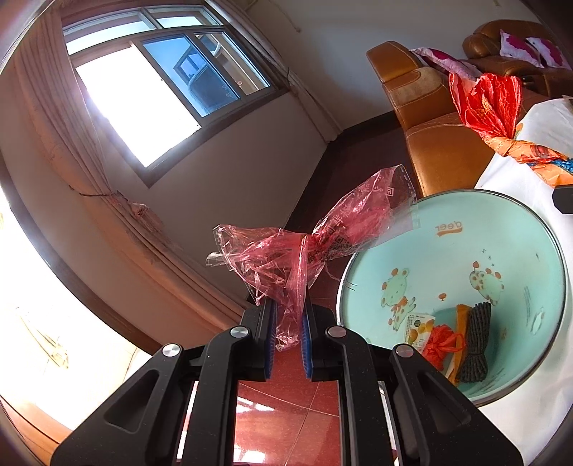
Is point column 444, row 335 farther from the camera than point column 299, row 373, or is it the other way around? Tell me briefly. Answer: That's point column 299, row 373.
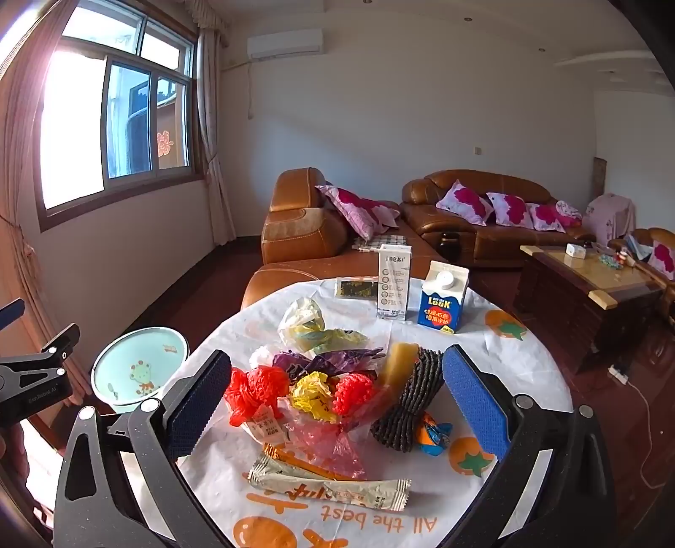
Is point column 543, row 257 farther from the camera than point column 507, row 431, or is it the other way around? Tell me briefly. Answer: That's point column 543, row 257.
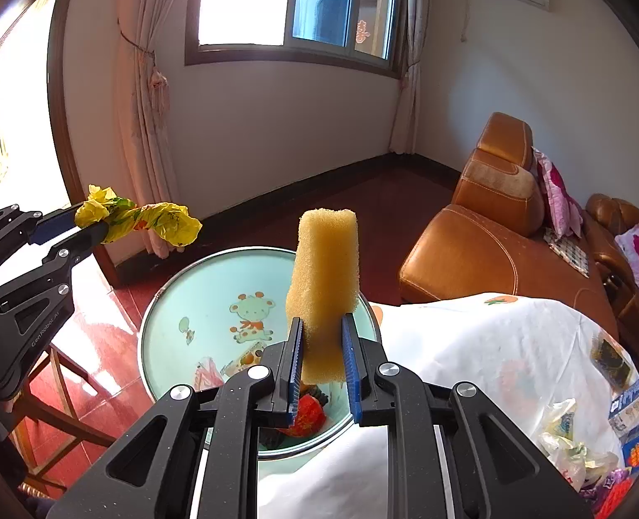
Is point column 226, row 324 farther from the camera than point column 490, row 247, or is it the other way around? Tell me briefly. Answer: That's point column 490, row 247.
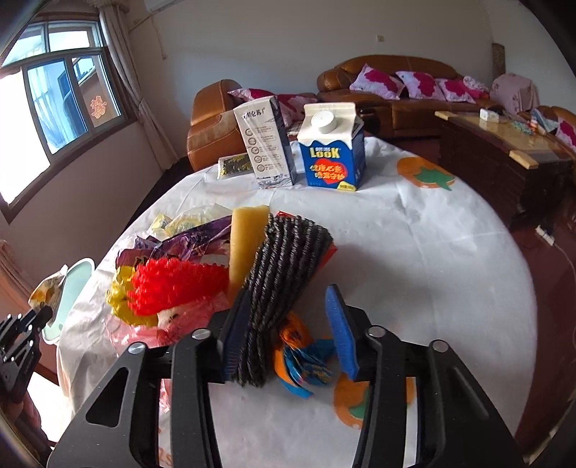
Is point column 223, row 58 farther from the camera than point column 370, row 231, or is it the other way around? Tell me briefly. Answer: That's point column 223, row 58.
